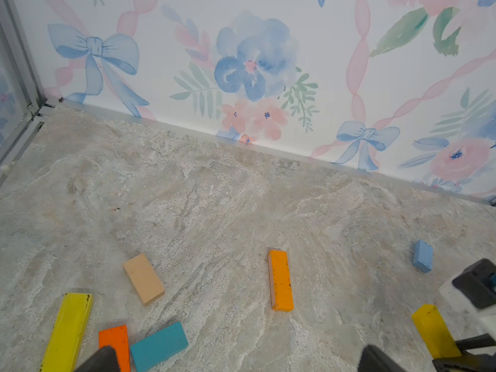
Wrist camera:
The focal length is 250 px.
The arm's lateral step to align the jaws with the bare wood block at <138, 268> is 5.2in to the left.
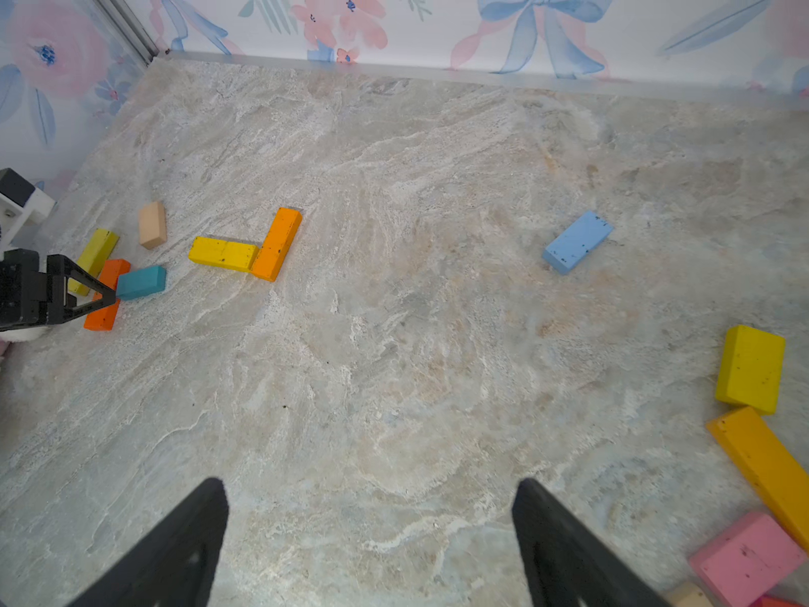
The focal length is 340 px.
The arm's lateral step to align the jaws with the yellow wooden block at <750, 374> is 11.9in to the right.
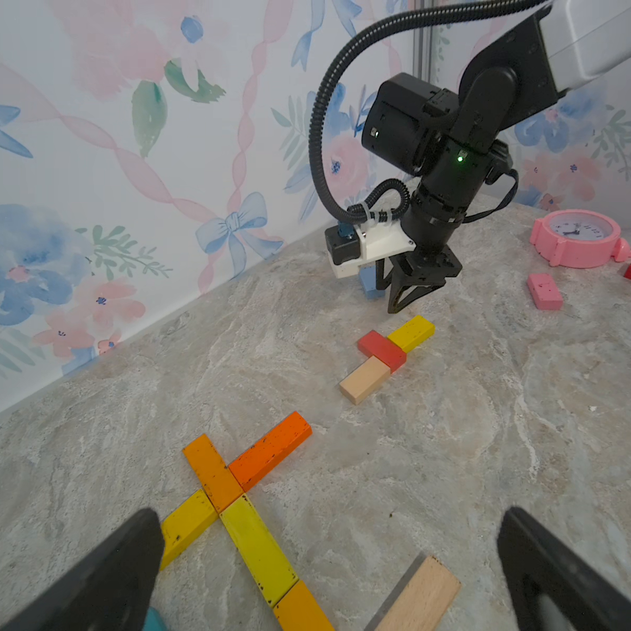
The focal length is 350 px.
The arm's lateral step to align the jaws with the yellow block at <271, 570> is 2.0in to the left.
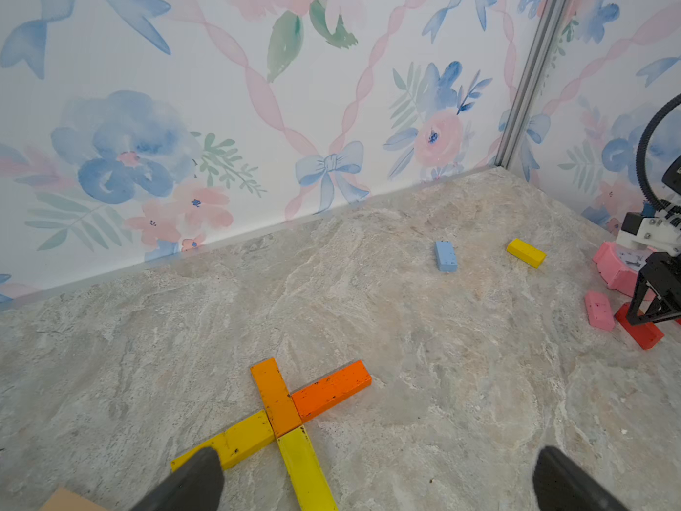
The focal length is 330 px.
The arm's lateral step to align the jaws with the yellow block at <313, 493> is 2.4in to the left.
